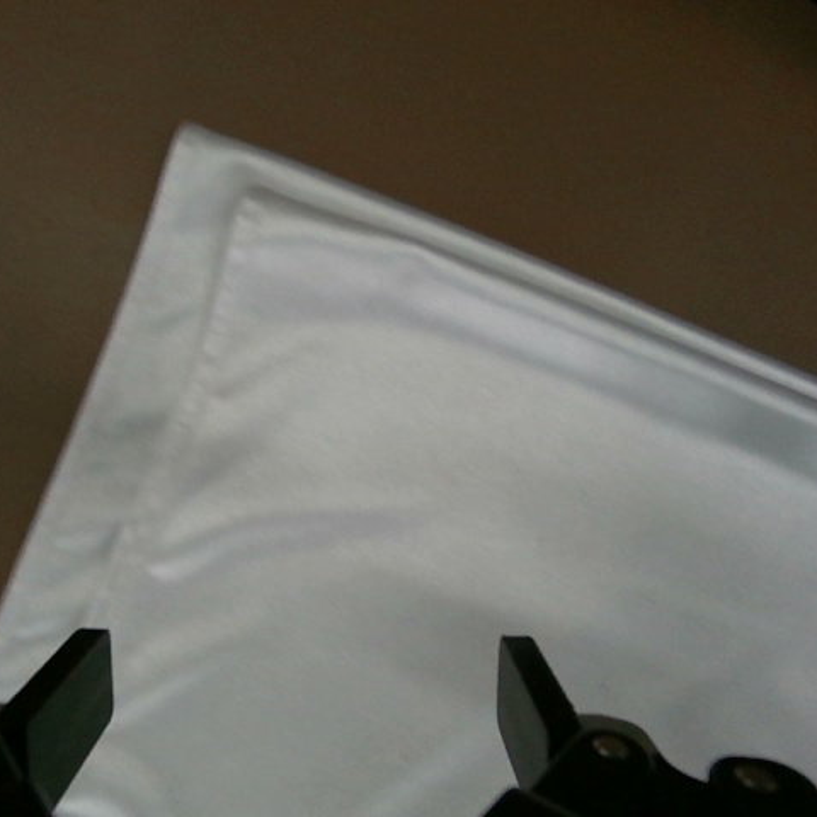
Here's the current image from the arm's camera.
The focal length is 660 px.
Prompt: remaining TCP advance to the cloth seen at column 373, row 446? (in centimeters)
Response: About 14.7 cm, forward only.

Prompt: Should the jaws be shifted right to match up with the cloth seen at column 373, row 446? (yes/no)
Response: yes

